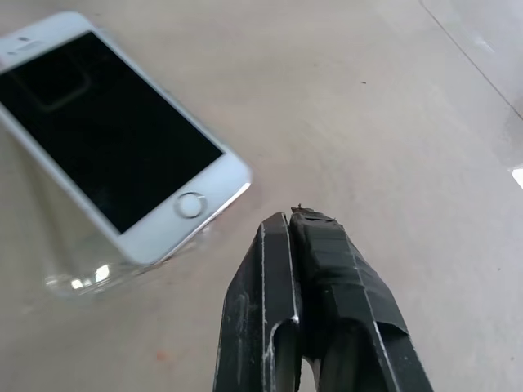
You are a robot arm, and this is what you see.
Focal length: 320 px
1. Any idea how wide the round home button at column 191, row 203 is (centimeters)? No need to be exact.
About 1 centimeter.
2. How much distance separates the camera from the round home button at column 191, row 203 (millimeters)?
About 121 millimeters.
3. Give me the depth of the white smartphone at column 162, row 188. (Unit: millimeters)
About 122 millimeters.
